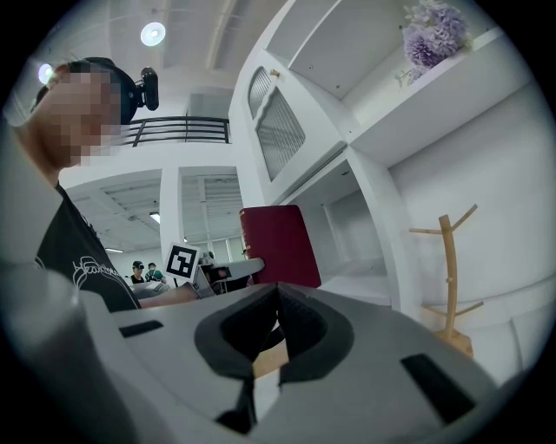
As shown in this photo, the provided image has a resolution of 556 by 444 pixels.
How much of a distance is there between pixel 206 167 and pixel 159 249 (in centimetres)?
490.3

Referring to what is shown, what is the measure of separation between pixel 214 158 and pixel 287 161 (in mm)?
1709

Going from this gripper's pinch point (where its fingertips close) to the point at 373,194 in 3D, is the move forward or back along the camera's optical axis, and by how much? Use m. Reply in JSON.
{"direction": "forward", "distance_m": 0.055}

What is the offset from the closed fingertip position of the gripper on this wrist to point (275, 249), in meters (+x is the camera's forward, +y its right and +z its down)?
(0.174, 0.001, 0.009)

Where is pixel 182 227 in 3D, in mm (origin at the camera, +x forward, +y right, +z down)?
(1328, -1113, 78)

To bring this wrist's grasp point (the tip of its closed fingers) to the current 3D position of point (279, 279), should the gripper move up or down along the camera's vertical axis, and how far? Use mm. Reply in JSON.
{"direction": "down", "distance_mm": 71}

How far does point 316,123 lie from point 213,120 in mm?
2718

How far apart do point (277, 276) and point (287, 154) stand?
280 mm

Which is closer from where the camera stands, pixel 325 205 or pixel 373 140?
pixel 373 140

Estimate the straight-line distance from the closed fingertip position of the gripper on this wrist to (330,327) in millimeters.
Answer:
65

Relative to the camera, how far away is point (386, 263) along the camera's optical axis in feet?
0.50

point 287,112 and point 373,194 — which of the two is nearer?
point 373,194

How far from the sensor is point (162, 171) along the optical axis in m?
1.21

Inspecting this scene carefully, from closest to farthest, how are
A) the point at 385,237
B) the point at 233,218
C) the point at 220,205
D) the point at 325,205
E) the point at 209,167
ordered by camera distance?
the point at 385,237 < the point at 325,205 < the point at 209,167 < the point at 220,205 < the point at 233,218

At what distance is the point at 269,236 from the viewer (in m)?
0.28

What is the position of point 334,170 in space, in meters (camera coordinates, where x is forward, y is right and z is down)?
(0.221, 0.103, -0.093)

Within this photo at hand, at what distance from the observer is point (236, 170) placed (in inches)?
69.16

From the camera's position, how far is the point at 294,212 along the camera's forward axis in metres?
0.33

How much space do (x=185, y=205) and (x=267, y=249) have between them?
2.79 m

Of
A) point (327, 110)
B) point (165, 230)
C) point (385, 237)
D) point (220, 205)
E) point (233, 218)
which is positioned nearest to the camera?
point (385, 237)

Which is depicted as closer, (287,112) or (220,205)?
(287,112)

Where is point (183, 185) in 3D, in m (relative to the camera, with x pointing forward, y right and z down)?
(1.837, -1.554, -0.588)

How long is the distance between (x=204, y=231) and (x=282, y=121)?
161.27 inches

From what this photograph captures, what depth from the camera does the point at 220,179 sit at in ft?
7.00

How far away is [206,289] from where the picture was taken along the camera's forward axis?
0.19 metres

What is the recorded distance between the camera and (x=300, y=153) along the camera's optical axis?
0.25 meters

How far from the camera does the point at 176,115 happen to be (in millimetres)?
1997
